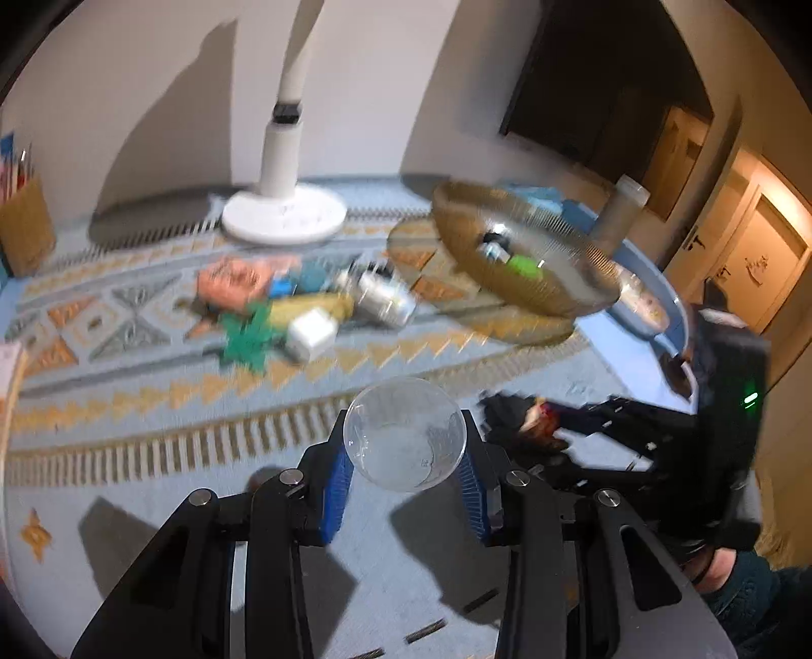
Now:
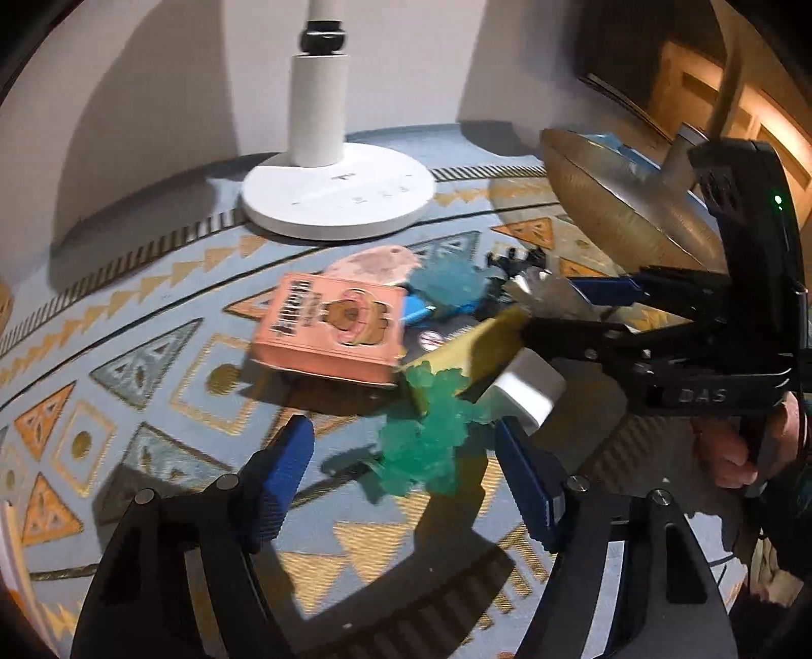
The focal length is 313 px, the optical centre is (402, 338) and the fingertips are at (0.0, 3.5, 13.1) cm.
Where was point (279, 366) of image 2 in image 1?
[206, 300]
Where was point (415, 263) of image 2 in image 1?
[295, 262]
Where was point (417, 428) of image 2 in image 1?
[246, 328]
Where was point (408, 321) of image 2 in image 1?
[279, 291]
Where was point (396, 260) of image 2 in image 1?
[287, 259]
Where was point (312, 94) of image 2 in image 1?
[274, 151]
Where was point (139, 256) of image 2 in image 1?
[154, 235]
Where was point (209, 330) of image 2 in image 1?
[183, 280]
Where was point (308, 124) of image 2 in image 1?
[270, 170]
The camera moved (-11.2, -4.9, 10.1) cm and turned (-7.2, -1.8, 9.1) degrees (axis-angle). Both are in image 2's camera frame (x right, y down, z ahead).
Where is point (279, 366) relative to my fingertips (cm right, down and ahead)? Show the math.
In image 1: (206, 300)
Lens distortion: too large to triangulate
Depth ≈ 11.1 cm
Right of the camera ≈ -4.6 cm
Down from the camera ≈ 1.0 cm
From the fingertips = (right, down, depth) - fingertips = (-4.6, 1.0, 11.1) - (0.0, 3.5, 13.1) = (-4.6, -2.5, -2.0) cm
Between the fingers? no
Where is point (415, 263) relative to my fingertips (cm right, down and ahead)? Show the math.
In image 1: (295, 262)
Lens distortion: too large to triangulate
Depth ≈ 17.4 cm
Right of the camera = (x - centre x) · depth / focal length = (415 - 402) · 17.4 / 313 = 0.7 cm
Down from the camera = (y - centre y) · depth / focal length = (263 - 338) · 17.4 / 313 = -4.2 cm
From the fingertips = (right, down, depth) - fingertips = (0.7, -4.2, 17.4) - (0.0, 3.5, 13.1) = (0.7, -7.7, 4.3) cm
Between the fingers? no
